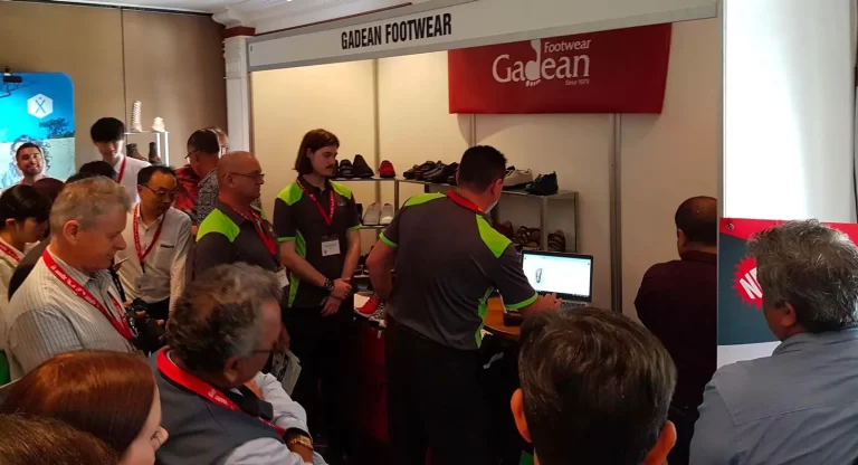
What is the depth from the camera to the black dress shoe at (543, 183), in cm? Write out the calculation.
Edges: (524, 189), (557, 182)
Real size across the line of sight ≈ 17.7 cm
Apparent size = √((557 − 524)² + (189 − 182)²) = 34 px
Focal length ≈ 740 px
Depth = focal length × real size / apparent size = 740 × 17.7 / 34 = 385.2 cm
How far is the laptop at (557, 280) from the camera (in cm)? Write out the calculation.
Edges: (522, 270), (593, 270)
Real size across the line of sight ≈ 35.5 cm
Apparent size = 593 − 522 = 71 px
Depth = focal length × real size / apparent size = 740 × 35.5 / 71 = 370.0 cm
